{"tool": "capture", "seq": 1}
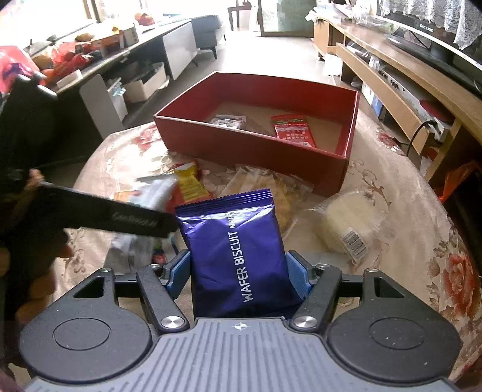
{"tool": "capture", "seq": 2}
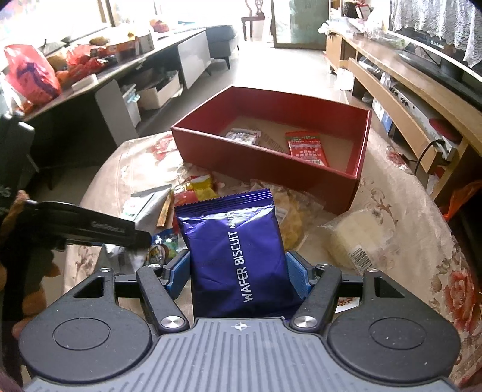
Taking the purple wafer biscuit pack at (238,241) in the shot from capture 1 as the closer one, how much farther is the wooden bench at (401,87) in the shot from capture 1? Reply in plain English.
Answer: Around 24.2 cm, I think.
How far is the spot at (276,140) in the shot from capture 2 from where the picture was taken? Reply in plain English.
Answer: Roughly 37.3 cm from the viewpoint.
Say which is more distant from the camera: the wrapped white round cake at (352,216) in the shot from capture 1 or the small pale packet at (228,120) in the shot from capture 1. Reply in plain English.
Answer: It would be the small pale packet.
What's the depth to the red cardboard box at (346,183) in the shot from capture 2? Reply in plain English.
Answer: Around 22.2 cm.
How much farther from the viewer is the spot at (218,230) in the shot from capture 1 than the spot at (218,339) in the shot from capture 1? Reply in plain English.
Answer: I'd say 8.6 cm.
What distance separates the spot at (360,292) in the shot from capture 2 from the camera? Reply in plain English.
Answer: About 8.0 cm from the camera.
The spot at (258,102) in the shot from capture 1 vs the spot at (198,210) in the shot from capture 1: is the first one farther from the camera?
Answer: Yes
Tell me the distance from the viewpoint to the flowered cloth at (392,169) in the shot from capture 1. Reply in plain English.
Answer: I'd estimate 27.3 cm.
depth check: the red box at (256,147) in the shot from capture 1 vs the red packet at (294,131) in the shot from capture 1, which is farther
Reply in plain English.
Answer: It's the red packet.
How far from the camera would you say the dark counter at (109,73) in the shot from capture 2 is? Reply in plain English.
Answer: Roughly 53.7 cm from the viewpoint.
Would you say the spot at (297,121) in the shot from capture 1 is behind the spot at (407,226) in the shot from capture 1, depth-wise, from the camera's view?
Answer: Yes
